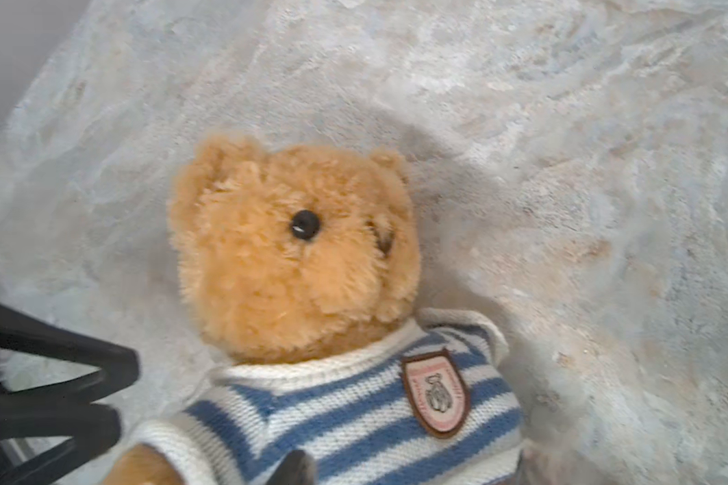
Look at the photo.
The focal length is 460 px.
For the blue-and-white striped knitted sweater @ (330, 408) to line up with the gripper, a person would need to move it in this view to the right.
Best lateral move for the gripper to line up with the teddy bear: left.
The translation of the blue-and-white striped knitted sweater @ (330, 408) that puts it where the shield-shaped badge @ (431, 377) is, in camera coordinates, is 4.2 centimetres right, 0.5 centimetres up and 2.0 centimetres forward.
